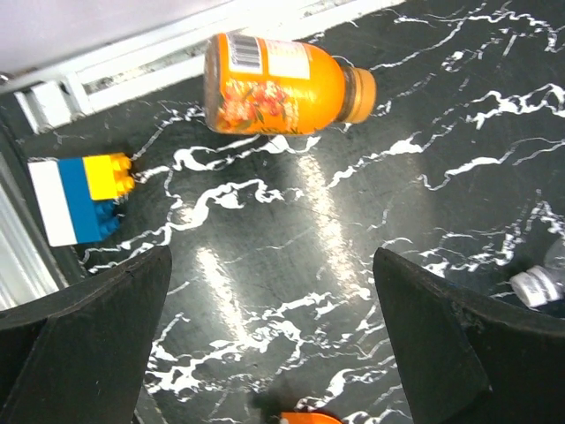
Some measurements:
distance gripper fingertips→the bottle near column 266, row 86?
115 mm.

